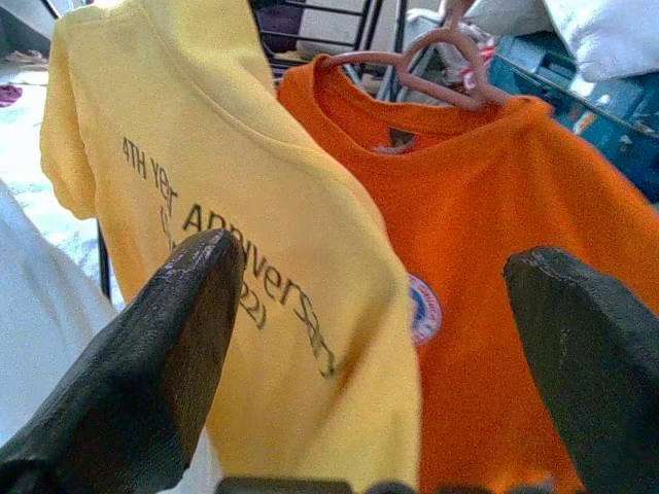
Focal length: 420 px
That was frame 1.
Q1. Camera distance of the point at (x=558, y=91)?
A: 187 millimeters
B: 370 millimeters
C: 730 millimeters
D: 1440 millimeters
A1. C

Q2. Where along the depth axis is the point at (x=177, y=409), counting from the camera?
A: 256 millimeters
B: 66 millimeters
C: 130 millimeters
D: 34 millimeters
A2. B

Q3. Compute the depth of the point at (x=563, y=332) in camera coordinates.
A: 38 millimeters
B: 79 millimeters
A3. B

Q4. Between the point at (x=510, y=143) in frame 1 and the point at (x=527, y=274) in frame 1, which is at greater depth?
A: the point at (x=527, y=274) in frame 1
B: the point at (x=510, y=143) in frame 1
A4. B

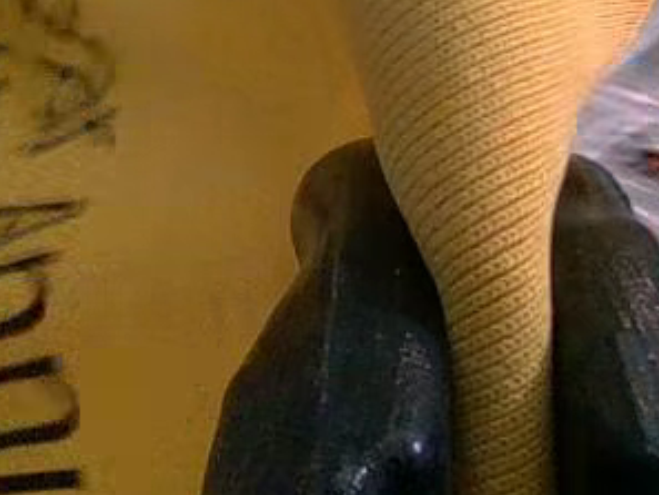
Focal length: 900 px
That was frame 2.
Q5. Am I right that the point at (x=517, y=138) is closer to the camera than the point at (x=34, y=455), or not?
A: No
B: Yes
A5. B

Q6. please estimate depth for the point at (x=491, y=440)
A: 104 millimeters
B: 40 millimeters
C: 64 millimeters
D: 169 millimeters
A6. C

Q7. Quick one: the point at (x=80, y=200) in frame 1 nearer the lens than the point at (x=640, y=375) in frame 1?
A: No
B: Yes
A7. A

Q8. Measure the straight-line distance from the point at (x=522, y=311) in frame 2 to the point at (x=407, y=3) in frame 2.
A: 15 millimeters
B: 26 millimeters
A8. B

